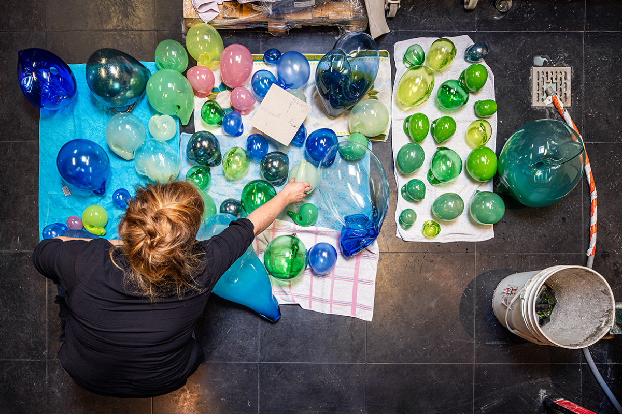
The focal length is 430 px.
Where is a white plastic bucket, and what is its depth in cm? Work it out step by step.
Location: (568, 311)
Endpoints: (492, 301), (615, 310)
Apparent size = sqrt((615 - 492)**2 + (310 - 301)**2) = 123 px
Actual size ~ 48.7 cm
Distance = focal length * actual size / apparent size = 430 * 48.7 / 123 = 170.3 cm
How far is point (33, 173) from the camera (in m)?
1.932
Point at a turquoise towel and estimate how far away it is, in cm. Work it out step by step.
Location: (93, 130)
Endpoints: (65, 222), (143, 62)
Apparent size = sqrt((143 - 65)**2 + (222 - 62)**2) = 178 px
Actual size ~ 79.5 cm
Distance = focal length * actual size / apparent size = 430 * 79.5 / 178 = 192.1 cm
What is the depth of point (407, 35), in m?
1.933
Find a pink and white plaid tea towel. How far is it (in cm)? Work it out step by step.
Location: (329, 285)
Endpoints: (257, 237), (373, 300)
Apparent size = sqrt((373 - 257)**2 + (300 - 237)**2) = 132 px
Actual size ~ 58.4 cm
Distance = focal length * actual size / apparent size = 430 * 58.4 / 132 = 190.2 cm
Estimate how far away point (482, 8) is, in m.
1.952
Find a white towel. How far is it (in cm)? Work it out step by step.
Location: (429, 147)
Endpoints: (435, 37), (444, 242)
Apparent size = sqrt((444 - 435)**2 + (242 - 37)**2) = 205 px
Actual size ~ 91.9 cm
Distance = focal length * actual size / apparent size = 430 * 91.9 / 205 = 192.8 cm
